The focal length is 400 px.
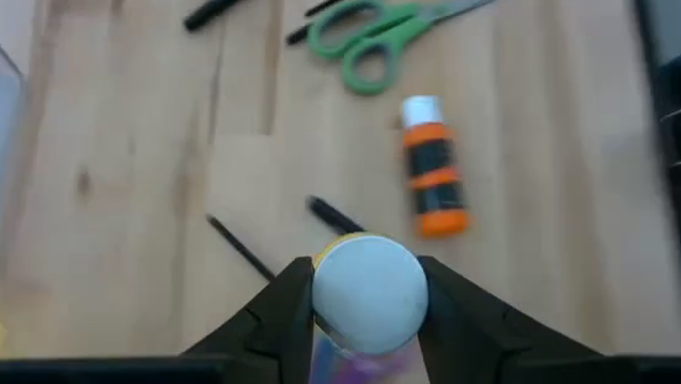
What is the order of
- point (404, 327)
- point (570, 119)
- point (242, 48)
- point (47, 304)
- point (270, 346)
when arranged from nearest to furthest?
point (270, 346)
point (404, 327)
point (47, 304)
point (242, 48)
point (570, 119)

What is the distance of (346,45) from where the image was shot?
1.013 ft

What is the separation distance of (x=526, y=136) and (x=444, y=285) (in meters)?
0.278

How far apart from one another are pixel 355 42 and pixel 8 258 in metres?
0.283

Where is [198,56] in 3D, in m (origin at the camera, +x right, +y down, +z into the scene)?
(-0.108, -0.103, 0.302)

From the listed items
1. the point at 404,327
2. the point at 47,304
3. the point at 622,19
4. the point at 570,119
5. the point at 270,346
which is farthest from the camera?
the point at 622,19

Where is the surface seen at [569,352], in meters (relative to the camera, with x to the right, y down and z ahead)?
(0.034, 0.024, 0.060)

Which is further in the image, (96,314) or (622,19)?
(622,19)

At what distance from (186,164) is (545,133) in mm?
280

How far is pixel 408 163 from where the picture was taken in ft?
0.930

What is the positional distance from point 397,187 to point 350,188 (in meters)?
0.035

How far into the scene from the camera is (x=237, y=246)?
0.863 ft

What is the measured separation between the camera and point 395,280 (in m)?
0.088

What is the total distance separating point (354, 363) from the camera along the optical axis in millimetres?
250

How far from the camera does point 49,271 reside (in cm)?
24.7

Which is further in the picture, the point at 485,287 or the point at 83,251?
the point at 485,287

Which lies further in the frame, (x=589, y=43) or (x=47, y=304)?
(x=589, y=43)

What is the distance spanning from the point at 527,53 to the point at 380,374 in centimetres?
28.6

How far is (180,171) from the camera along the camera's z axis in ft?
0.908

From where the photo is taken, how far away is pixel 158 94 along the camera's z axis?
0.289 meters

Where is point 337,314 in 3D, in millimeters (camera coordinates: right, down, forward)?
(-1, 26, 86)

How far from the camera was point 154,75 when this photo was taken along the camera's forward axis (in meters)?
0.293

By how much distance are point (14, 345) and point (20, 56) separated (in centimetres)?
20.1
